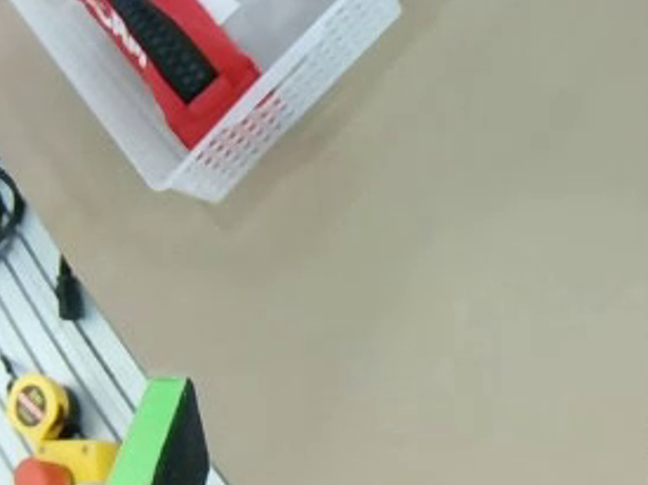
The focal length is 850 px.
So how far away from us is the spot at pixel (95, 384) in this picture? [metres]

roughly 0.781 meters

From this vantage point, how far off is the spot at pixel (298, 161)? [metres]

roughly 0.593 meters

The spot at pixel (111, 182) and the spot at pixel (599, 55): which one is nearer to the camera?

the spot at pixel (599, 55)

